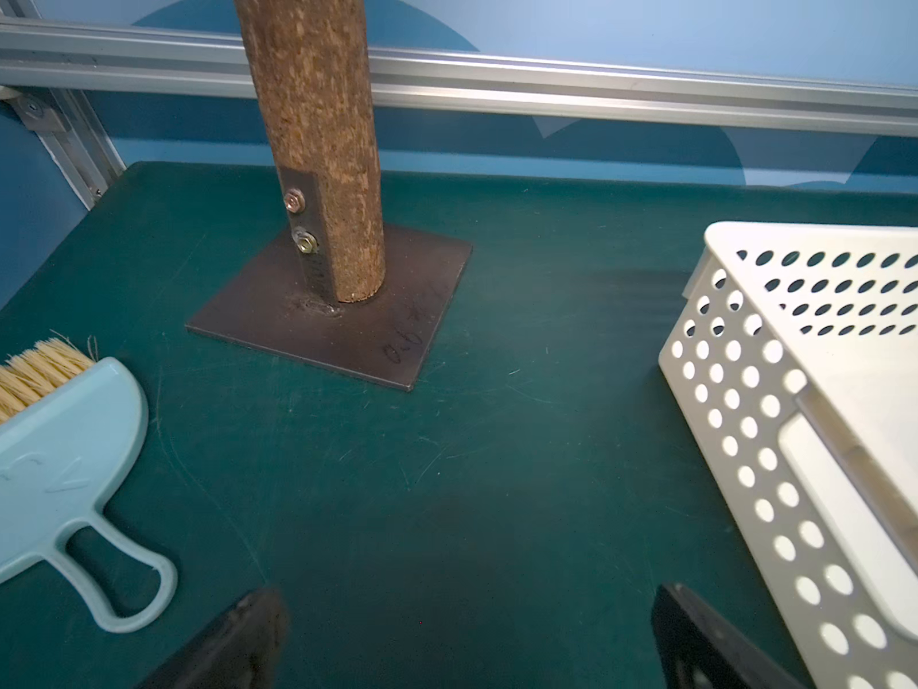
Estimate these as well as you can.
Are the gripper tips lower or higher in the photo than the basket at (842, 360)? The gripper tips are lower in the photo.
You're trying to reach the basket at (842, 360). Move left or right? The basket at (842, 360)? right.
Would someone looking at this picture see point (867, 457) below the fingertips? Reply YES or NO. NO.
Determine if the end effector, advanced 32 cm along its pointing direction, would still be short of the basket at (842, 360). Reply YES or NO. NO
